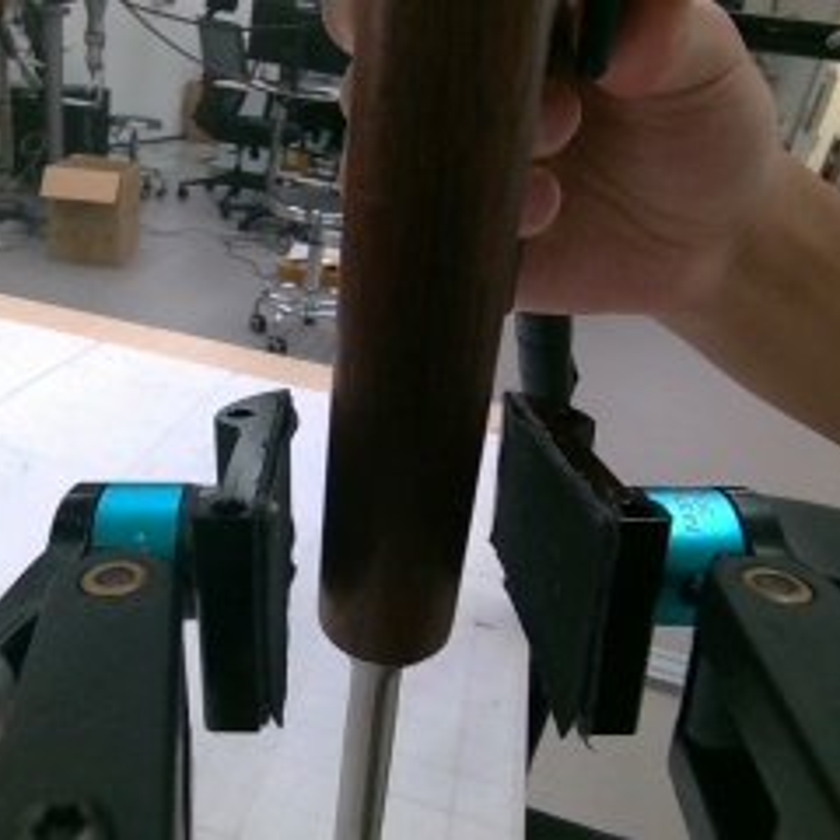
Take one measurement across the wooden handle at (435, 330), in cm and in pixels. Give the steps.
Physical size ≈ 1.7 cm
Endpoints: (339, 325), (500, 334)
Size in the image = √((500 - 339)² + (334 - 325)²) = 161 px
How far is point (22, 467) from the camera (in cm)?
46.1
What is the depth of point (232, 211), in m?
4.038
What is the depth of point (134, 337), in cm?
68.9
